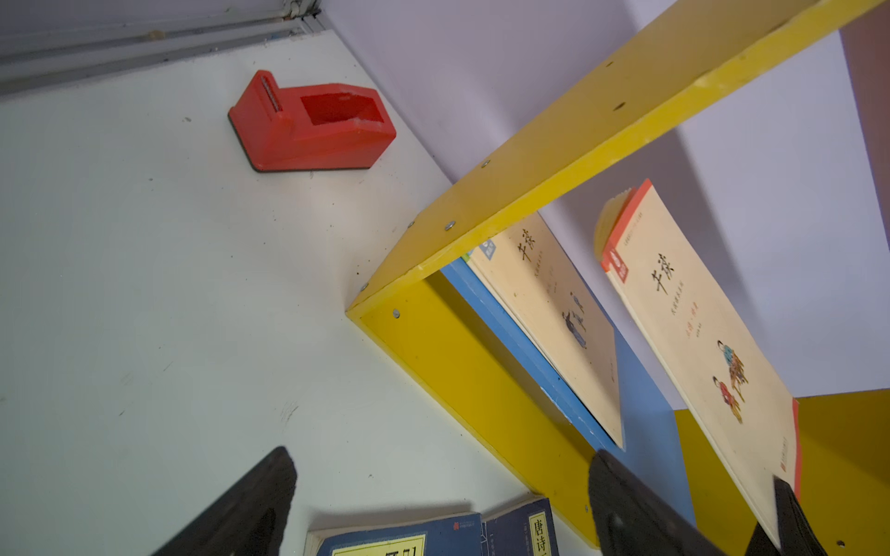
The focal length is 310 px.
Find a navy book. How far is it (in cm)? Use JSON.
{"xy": [449, 535], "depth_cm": 30.8}
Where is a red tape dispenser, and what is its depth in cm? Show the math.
Position in the image: (320, 126)
Edges: (231, 122), (388, 116)
Span in pixels = √((388 − 231)² + (122 − 116)²) = 157 px
Physical span ≈ 15.5 cm
Distance = focal length × physical span / span in pixels = 310 × 15.5 / 157 = 30.6 cm
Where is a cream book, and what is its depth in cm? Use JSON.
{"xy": [737, 396], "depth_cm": 25.4}
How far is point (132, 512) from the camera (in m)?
0.18
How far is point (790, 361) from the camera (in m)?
0.60
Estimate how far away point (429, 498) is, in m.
0.32
